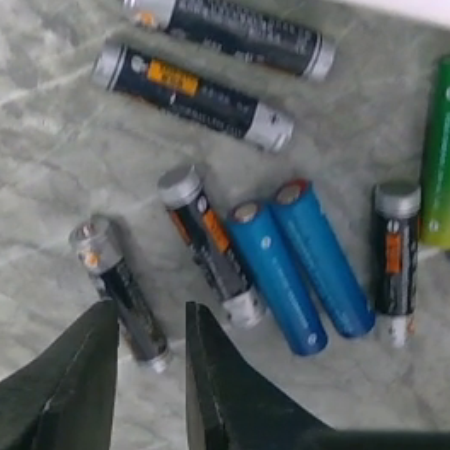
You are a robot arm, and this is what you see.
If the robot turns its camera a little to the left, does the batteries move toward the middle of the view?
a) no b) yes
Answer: a
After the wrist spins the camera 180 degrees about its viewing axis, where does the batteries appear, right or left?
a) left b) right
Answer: a
